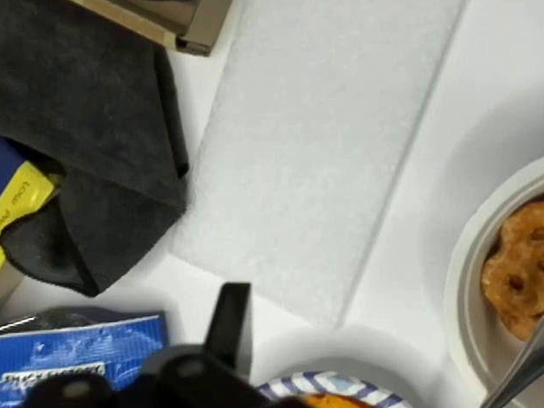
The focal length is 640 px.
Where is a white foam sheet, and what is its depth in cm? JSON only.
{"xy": [339, 93], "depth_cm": 35.5}
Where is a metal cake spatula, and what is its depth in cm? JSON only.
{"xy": [524, 370], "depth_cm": 28.9}
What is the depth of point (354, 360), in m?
0.387
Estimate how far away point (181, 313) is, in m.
0.412
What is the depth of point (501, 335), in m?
0.336
